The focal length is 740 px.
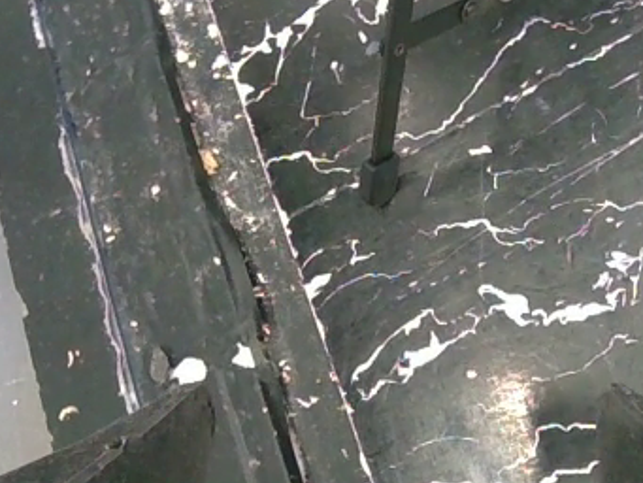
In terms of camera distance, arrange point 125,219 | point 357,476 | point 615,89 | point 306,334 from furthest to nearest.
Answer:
point 125,219 → point 306,334 → point 357,476 → point 615,89

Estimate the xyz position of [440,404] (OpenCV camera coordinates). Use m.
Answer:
(0.045, 0.062, 0.275)

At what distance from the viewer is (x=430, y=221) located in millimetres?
292

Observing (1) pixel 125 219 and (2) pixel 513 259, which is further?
(1) pixel 125 219

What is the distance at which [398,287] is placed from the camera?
29.3 cm

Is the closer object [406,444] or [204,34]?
[406,444]

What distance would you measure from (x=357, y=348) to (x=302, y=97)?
0.376 ft

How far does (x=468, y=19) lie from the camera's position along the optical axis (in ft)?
0.989

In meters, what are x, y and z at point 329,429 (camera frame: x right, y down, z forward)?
(0.003, 0.078, 0.303)

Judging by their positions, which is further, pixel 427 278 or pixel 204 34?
pixel 204 34

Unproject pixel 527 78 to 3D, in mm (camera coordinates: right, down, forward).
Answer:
(80, -63, 284)

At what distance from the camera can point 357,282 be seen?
303 mm

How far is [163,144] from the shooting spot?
1.228 feet

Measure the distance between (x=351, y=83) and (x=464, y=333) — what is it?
11.9 centimetres

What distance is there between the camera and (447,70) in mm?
302

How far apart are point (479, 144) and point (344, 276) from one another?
0.076 metres

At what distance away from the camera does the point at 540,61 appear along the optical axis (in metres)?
0.283

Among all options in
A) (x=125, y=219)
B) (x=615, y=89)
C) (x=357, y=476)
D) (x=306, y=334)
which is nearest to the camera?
(x=615, y=89)

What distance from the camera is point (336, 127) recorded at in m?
0.322

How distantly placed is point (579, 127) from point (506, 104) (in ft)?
0.102

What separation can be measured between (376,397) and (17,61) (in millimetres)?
283

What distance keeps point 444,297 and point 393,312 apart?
22 millimetres

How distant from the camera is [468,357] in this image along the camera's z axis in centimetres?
27.3
